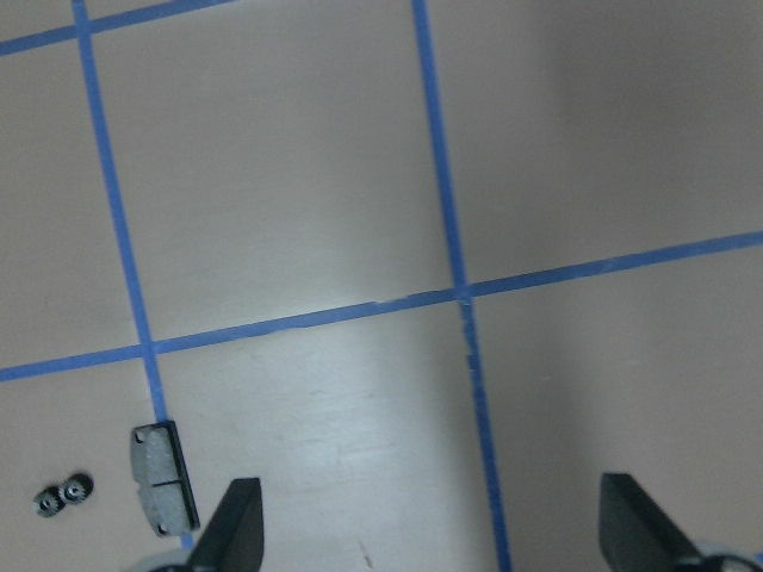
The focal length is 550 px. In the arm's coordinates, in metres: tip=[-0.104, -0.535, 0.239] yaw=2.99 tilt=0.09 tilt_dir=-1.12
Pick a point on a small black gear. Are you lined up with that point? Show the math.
Small black gear: pixel (75, 489)
Going straight down, the gripper lands at: (422, 352)
Error right in the image: about -0.271 m
Error up in the image: about -0.103 m
Image right, in the arm's axes = (cos(yaw), sin(yaw)) = (cos(2.99), sin(2.99)) = (-0.989, 0.151)
Image up, in the arm's axes = (-sin(yaw), cos(yaw)) = (-0.151, -0.989)
Move = error right * image right + error up * image up = -0.271 * (-0.989, 0.151) + (-0.103) * (-0.151, -0.989) = (0.284, 0.061) m
Target = tip + move = (-0.104, -0.535) + (0.284, 0.061) = (0.180, -0.474) m
Length of the move = sqrt(0.284^2 + 0.061^2) = 0.290 m
Lined up (within 0.02 m)? 0.290 >= 0.02, so no
